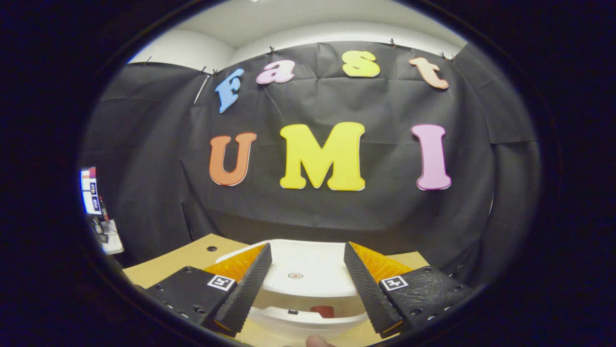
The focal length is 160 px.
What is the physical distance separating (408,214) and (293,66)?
3.215 feet

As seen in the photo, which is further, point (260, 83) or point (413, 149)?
point (260, 83)

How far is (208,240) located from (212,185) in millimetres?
357

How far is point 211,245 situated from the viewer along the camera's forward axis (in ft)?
1.98

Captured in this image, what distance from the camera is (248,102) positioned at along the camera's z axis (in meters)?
0.68

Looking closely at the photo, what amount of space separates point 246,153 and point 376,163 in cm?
57.9

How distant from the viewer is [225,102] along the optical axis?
72.8 centimetres

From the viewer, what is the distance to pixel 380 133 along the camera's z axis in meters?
0.53

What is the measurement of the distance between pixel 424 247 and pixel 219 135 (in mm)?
1260

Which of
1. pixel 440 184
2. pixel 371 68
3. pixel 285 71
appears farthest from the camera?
pixel 285 71

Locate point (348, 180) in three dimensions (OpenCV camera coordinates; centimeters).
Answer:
(14.8, 0.8, 57.5)

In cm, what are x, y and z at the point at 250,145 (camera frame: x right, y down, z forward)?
(-28.4, -18.0, 67.3)

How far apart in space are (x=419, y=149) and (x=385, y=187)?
0.23 metres

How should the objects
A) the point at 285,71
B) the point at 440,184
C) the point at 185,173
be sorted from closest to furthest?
the point at 440,184 → the point at 285,71 → the point at 185,173

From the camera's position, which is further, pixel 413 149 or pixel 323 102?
pixel 323 102

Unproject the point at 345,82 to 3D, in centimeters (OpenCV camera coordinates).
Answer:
(16.1, -49.8, 55.8)

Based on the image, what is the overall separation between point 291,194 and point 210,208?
1.717 feet

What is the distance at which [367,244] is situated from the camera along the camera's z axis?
1.816 feet

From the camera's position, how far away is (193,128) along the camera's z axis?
76.9 cm

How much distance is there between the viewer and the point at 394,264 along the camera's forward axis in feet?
0.29

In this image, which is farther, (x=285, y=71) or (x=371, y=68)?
(x=285, y=71)

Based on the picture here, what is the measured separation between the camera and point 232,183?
0.70 metres

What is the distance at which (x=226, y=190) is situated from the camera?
0.71 meters
